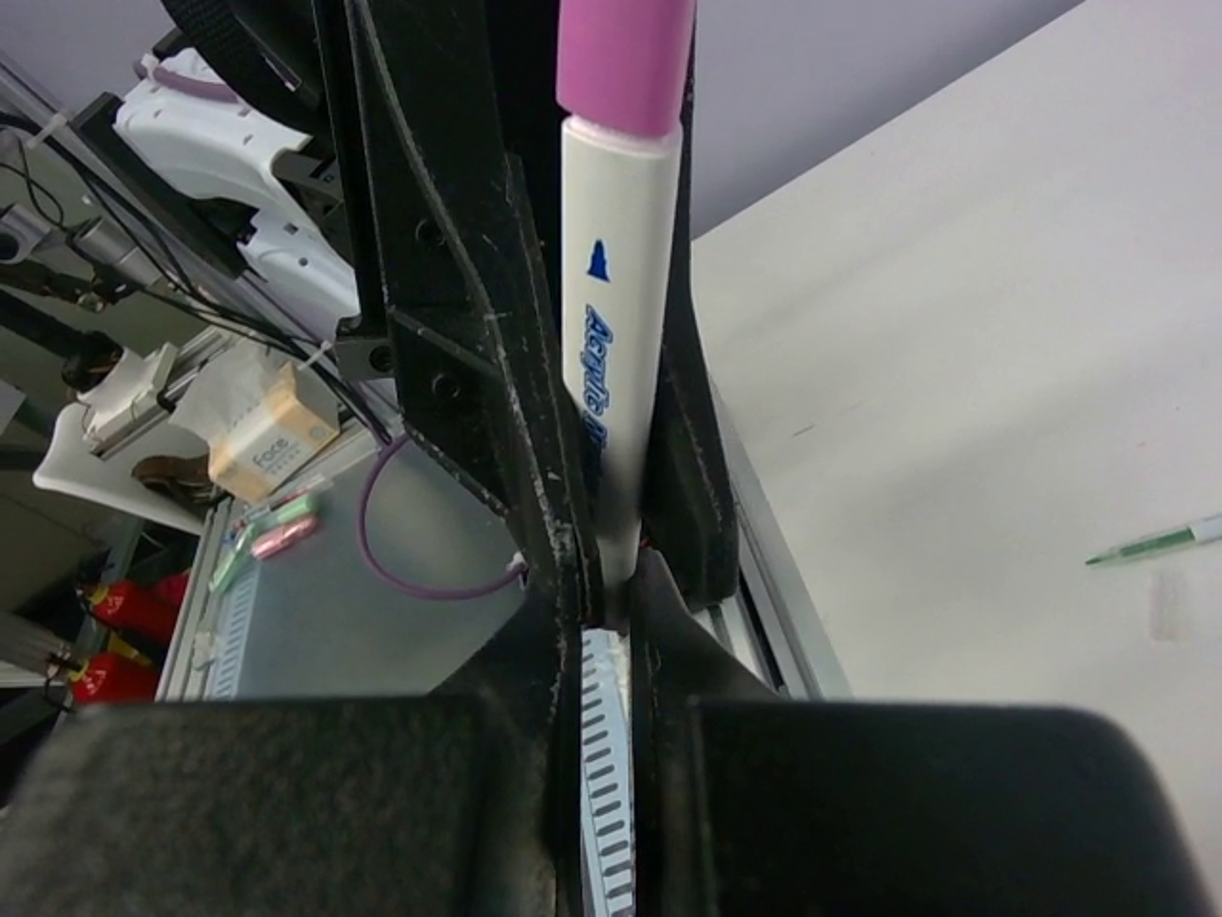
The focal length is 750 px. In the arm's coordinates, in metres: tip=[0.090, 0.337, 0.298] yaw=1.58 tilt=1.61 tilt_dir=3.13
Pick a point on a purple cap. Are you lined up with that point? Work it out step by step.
Purple cap: pixel (621, 67)
Spot straight below the gripper: (610, 564)
Error right in the image: about 0.049 m
Error up in the image: about -0.008 m (measured in the arm's xy plane; from this camera angle, the point appears above the landing spot)
Image right, in the arm's axes = (cos(yaw), sin(yaw)) = (cos(1.58), sin(1.58)) = (-0.009, 1.000)
Image up, in the arm's axes = (-sin(yaw), cos(yaw)) = (-1.000, -0.009)
Move = error right * image right + error up * image up = 0.049 * (-0.009, 1.000) + (-0.008) * (-1.000, -0.009) = (0.008, 0.049) m
Goal = tip + move = (0.090, 0.337) + (0.008, 0.049) = (0.098, 0.386) m
Length of the move = sqrt(0.008^2 + 0.049^2) = 0.050 m
Lined up (within 0.02 m)? 0.050 >= 0.02, so no
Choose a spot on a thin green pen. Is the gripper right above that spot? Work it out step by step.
Thin green pen: pixel (1180, 539)
Spot straight below the gripper: (610, 564)
Error right in the image: about 0.155 m
Error up in the image: about 0.129 m
Image right, in the arm's axes = (cos(yaw), sin(yaw)) = (cos(1.58), sin(1.58)) = (-0.009, 1.000)
Image up, in the arm's axes = (-sin(yaw), cos(yaw)) = (-1.000, -0.009)
Move = error right * image right + error up * image up = 0.155 * (-0.009, 1.000) + 0.129 * (-1.000, -0.009) = (-0.130, 0.154) m
Goal = tip + move = (0.090, 0.337) + (-0.130, 0.154) = (-0.040, 0.491) m
Length of the move = sqrt((-0.130)^2 + 0.154^2) = 0.202 m
Lined up (within 0.02 m)? 0.202 >= 0.02, so no
